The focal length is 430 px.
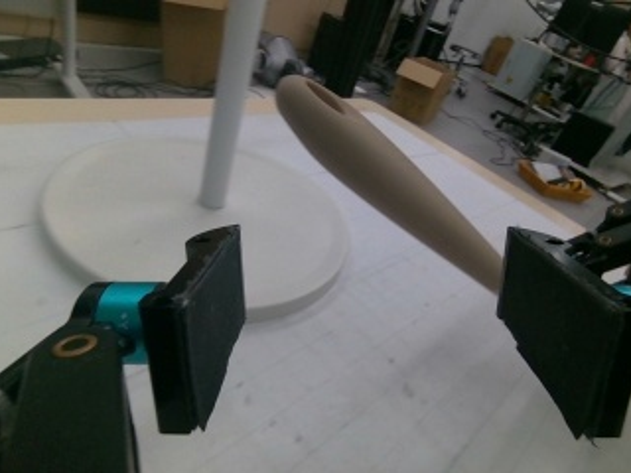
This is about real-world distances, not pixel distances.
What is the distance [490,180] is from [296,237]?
1.229 ft

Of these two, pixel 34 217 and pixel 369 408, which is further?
pixel 34 217

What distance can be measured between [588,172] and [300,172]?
3.484 m

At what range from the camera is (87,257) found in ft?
0.786

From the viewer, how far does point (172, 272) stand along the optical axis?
0.249 meters

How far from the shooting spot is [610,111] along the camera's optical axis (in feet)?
10.499

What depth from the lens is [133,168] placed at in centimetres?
32.2

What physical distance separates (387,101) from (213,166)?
119.93 inches

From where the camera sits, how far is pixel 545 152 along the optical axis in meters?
3.053

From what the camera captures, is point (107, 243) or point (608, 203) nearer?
point (107, 243)

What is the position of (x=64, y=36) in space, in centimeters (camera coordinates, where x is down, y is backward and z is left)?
(-79.7, -172.9, 100.0)

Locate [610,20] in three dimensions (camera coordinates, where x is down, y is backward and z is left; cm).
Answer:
(-166.4, -318.4, -227.0)

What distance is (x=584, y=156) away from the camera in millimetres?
3133

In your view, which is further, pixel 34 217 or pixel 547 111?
pixel 547 111

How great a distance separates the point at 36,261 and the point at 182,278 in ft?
0.686

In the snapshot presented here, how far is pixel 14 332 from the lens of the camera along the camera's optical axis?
20.3 cm

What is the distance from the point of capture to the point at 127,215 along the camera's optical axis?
10.91 inches

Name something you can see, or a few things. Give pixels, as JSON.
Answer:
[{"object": "handle", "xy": [387, 178]}]
